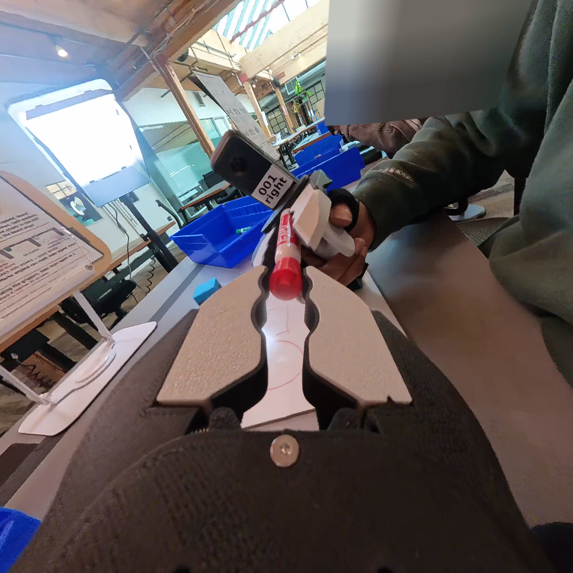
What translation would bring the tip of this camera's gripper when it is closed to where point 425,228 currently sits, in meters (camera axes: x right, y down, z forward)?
(0.204, -0.077, 0.209)

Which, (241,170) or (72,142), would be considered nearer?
(241,170)

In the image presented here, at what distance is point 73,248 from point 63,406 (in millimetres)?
273

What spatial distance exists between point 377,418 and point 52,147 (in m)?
0.828

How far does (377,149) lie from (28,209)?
94.4 cm

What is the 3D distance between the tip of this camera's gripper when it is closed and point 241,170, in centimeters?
15.4

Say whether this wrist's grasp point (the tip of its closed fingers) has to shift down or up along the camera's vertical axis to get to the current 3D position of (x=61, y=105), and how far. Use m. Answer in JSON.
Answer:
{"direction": "up", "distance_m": 0.371}

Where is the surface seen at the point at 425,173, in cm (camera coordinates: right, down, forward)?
(16.8, -13.7, 29.2)

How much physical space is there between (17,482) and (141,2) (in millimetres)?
6037

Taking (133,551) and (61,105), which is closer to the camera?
(133,551)

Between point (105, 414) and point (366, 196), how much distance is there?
290mm

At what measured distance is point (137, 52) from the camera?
431.1 cm

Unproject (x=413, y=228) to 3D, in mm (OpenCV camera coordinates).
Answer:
(192, -87, 363)

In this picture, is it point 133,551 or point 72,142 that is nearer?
point 133,551

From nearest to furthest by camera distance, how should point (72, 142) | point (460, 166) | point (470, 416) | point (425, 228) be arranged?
1. point (470, 416)
2. point (460, 166)
3. point (425, 228)
4. point (72, 142)

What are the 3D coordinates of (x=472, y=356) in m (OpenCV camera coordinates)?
(0.144, 0.054, 0.186)

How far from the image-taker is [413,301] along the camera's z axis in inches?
10.00

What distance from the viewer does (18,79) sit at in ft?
11.613

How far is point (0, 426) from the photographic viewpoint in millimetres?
2141

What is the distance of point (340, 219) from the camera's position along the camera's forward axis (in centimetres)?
18.2

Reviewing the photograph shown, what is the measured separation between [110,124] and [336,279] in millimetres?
763

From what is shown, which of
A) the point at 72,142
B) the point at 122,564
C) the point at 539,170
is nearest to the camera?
the point at 122,564

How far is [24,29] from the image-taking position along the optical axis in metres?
3.163

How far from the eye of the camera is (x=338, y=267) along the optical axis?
0.239m

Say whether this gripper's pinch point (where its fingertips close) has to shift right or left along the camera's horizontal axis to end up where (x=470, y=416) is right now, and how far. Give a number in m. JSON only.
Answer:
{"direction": "right", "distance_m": 0.047}

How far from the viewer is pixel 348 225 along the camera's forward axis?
20.0cm

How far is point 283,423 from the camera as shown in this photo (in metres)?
0.211
